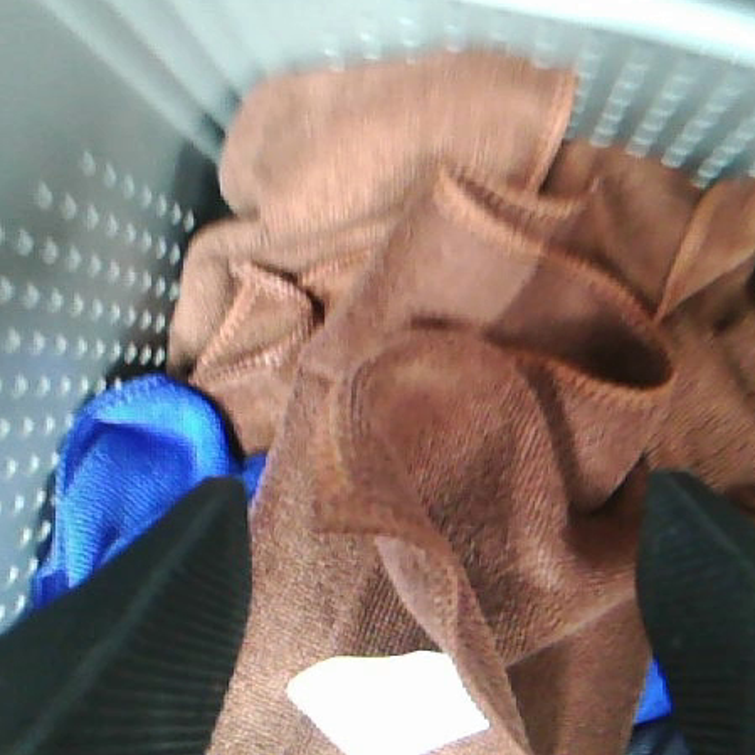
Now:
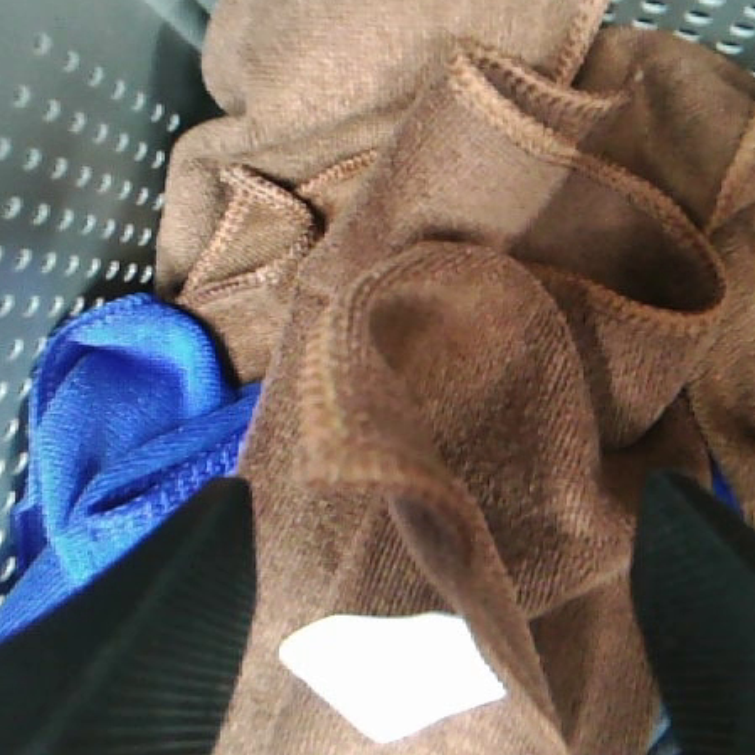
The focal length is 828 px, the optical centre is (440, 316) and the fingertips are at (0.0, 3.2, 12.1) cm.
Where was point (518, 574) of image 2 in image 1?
[496, 624]
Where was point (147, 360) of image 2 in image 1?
[161, 436]
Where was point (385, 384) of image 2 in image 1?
[382, 450]
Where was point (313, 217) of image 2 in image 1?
[313, 307]
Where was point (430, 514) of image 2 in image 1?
[420, 560]
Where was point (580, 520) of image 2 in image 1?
[551, 575]
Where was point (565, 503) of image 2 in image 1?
[537, 560]
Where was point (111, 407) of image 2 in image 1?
[130, 479]
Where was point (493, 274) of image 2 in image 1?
[472, 358]
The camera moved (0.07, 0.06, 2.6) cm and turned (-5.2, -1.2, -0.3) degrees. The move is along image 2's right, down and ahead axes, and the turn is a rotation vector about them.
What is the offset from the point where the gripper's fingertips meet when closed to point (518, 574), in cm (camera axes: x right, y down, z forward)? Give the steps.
Same point in image 1: (496, 624)
Lens distortion: small
Without the rotation = (496, 624) rotated by (5.2, 1.2, 0.3) degrees = (510, 542)
Shift in y = 542 - 574 = -32 px
Pixels from centre = 542 - 316 = 226 px
Depth = (focal length * move down - pixels from centre * move ahead) / shift = (828 * 0.06 - 226 * 2.6) / (-32) = (49.68 - 587.6) / (-32) = -537.92 / (-32) = 16.8 cm
Right of the camera = (x - centre x) * depth / focal length = (518 - 440) * 16.8 / 828 = 1.6 cm
Down from the camera = (y - centre y) * depth / focal length = (574 - 316) * 16.8 / 828 = 5.2 cm
From the fingertips = (right, down, depth) - fingertips = (1.6, 5.2, 16.8) - (0.0, 3.2, 12.1) = (1.6, 2.0, 4.7) cm
Would closing now pinch that exact spot? no
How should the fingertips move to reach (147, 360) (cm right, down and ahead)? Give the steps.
Same point in image 1: (161, 436)
Lens distortion: small
Without the rotation = (161, 436) rotated by (5.2, 1.2, 0.3) degrees = (182, 358)
Shift in x = 182 - 147 = 35 px
Pixels from centre = 182 - 440 = -258 px
Depth = (focal length * move right - pixels from centre * move ahead) / shift = (828 * 0.07 - (-258) * 2.6) / 35 = (57.96 - (-670.8)) / 35 = 728.76 / 35 = 20.8 cm
Right of the camera = (x - centre x) * depth / focal length = (147 - 440) * 20.8 / 828 = -7.4 cm
Down from the camera = (y - centre y) * depth / focal length = (360 - 316) * 20.8 / 828 = 1.1 cm
From the fingertips = (right, down, depth) - fingertips = (-7.4, 1.1, 20.8) - (0.0, 3.2, 12.1) = (-7.4, -2.1, 8.7) cm
Would closing now pinch that exact spot? no
